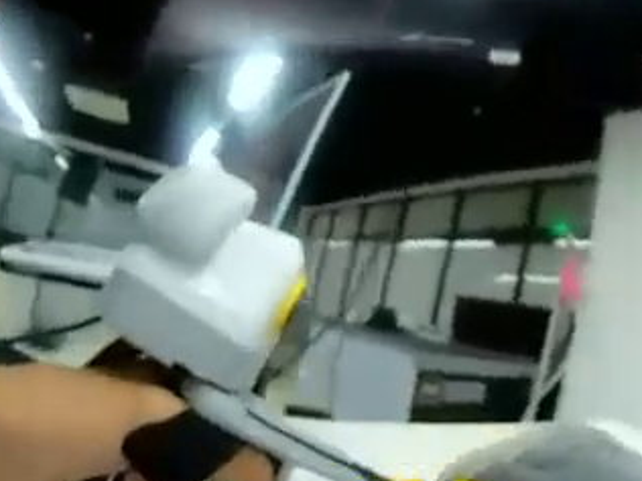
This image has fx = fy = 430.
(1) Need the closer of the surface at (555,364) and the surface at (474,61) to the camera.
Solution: the surface at (474,61)
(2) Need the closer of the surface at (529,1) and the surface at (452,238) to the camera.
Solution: the surface at (529,1)
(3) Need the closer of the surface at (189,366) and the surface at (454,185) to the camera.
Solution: the surface at (189,366)
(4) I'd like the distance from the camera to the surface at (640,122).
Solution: 221 centimetres
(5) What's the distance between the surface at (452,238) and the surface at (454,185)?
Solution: 63 centimetres
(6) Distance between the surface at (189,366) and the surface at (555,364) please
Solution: 269 centimetres
